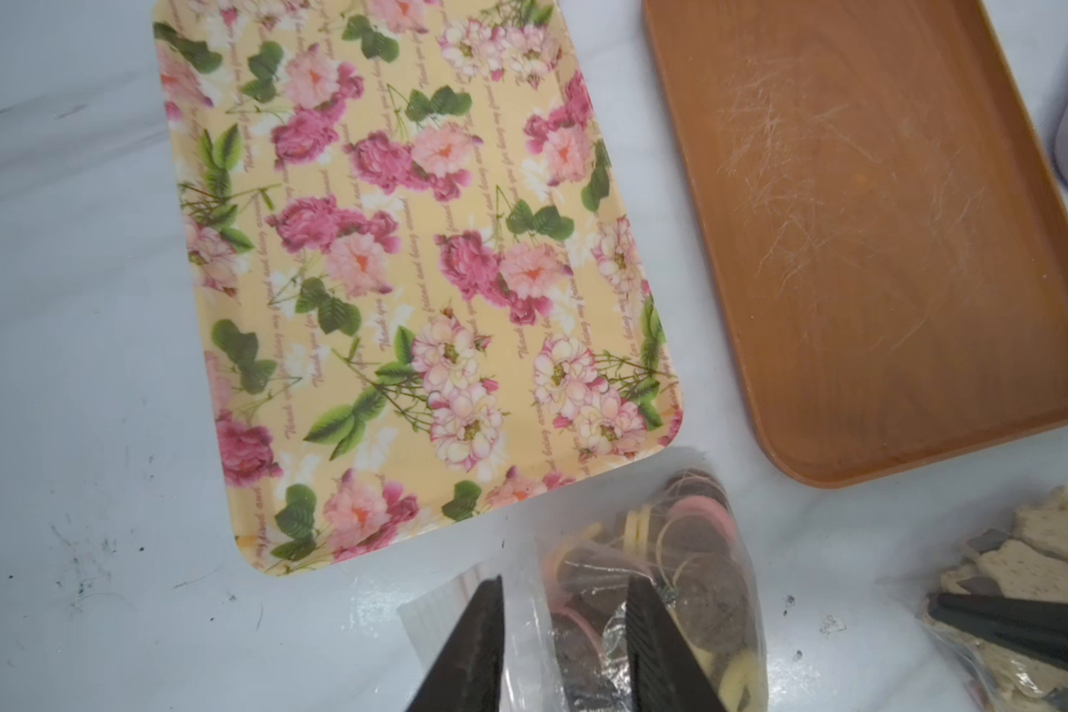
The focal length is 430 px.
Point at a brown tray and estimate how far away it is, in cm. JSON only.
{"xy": [888, 255], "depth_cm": 24.7}
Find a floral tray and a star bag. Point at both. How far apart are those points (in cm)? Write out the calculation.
Floral tray: pixel (390, 255), depth ~ 22.3 cm
Star bag: pixel (1034, 565), depth ~ 19.3 cm
Offset across the image ~ 33.2 cm
Depth offset = 22.3 - 19.3 = 3.0 cm
Distance = sqrt(offset across the image**2 + depth offset**2) = sqrt(33.2**2 + 3.0**2) = 33.3 cm
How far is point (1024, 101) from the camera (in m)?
0.28
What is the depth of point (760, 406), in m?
0.23
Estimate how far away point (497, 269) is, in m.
0.23
